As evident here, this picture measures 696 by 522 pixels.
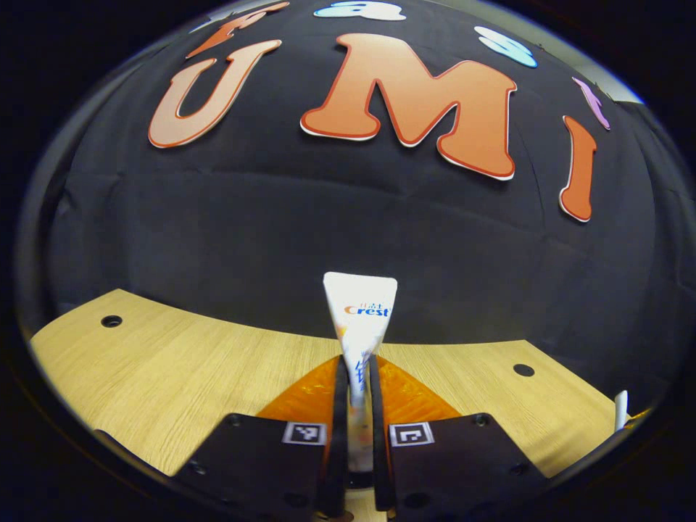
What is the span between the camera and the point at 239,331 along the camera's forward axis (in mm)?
394

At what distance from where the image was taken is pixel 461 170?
1.056ft

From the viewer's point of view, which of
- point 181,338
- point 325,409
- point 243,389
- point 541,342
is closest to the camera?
point 325,409

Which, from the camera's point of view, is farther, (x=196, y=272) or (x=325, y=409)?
(x=196, y=272)

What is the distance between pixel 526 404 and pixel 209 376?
522 mm

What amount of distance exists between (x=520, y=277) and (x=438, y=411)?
445mm

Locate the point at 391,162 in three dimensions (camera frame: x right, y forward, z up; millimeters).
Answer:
(64, 323, 172)

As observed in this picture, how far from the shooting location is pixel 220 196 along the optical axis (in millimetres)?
339

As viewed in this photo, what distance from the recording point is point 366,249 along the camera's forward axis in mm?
368

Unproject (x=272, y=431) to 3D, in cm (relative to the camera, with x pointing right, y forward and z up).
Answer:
(-2.7, 5.6, -6.6)

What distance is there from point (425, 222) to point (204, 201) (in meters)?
0.382

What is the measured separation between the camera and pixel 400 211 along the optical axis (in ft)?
1.141

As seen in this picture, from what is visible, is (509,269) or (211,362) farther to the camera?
(509,269)

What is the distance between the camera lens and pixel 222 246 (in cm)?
36.6

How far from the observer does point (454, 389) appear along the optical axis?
300 mm

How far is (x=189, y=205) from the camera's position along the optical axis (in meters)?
0.342

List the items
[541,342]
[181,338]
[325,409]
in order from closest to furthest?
[325,409] → [181,338] → [541,342]

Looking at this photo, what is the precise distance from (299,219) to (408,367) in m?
0.342

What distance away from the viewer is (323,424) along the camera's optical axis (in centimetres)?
6.2

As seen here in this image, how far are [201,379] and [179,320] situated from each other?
0.193 metres

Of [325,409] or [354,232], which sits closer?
[325,409]

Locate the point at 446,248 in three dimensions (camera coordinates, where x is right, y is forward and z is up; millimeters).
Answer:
(167, 366, 25)

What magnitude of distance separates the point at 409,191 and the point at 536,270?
340 millimetres
